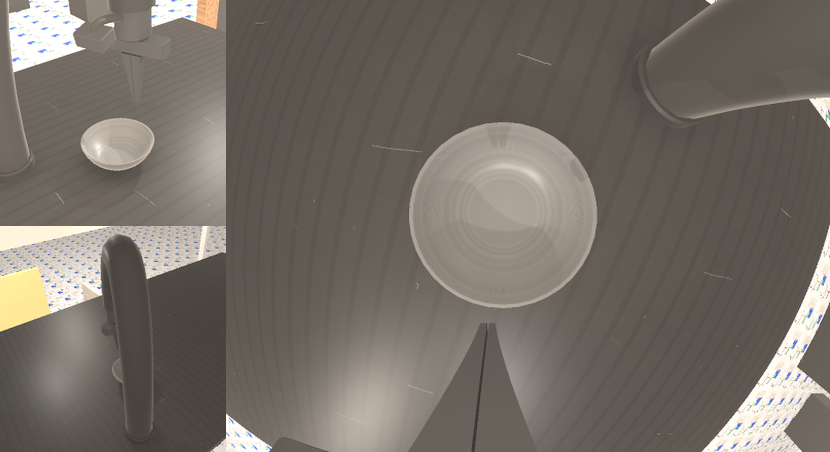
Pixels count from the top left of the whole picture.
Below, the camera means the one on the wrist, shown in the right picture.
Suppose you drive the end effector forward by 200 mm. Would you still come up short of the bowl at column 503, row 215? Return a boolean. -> False
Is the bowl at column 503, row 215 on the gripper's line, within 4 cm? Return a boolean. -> False
